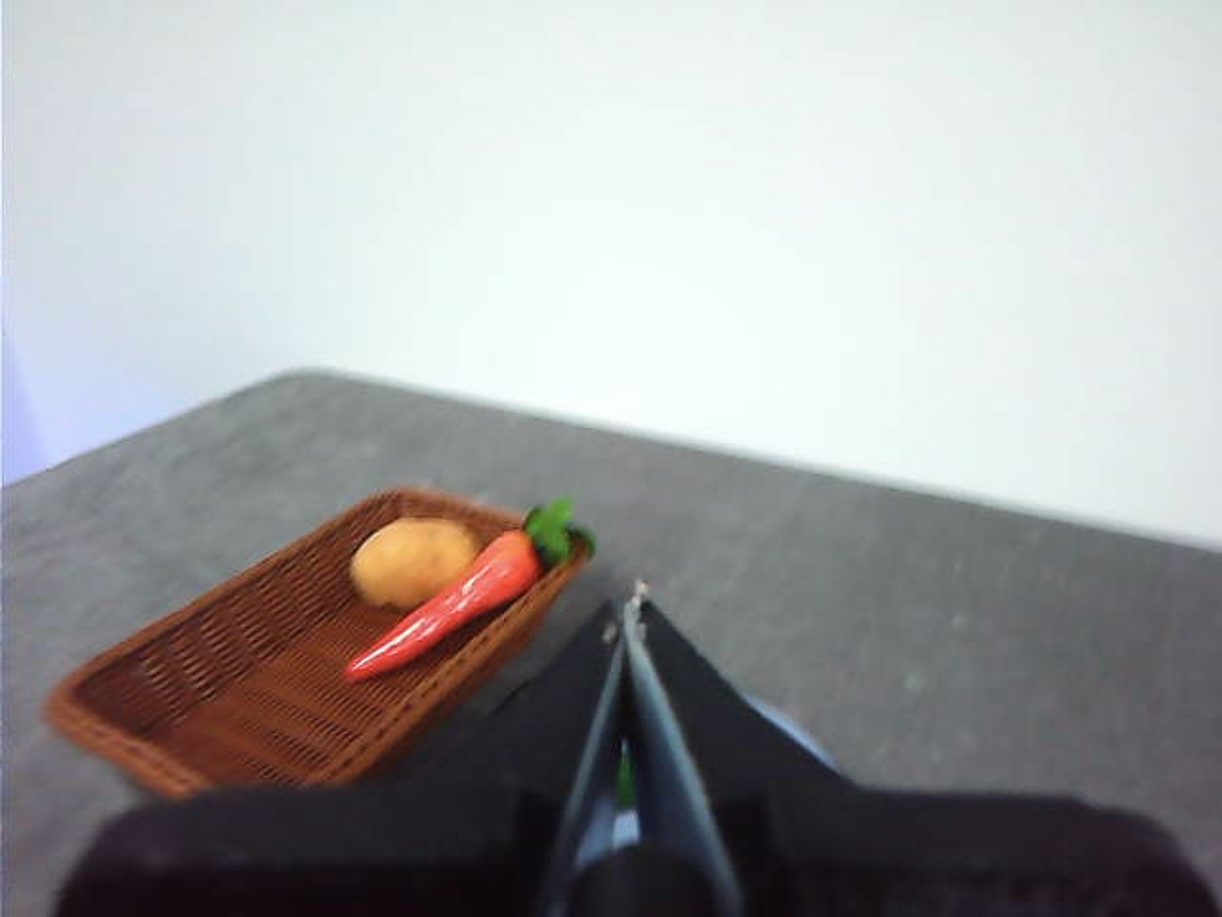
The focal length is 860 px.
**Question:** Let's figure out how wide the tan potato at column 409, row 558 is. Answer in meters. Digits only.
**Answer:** 0.08

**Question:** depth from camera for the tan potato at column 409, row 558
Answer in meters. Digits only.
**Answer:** 0.59

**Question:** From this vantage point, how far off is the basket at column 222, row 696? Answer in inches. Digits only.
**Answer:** 22

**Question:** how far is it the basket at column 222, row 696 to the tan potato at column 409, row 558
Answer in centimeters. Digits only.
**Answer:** 14

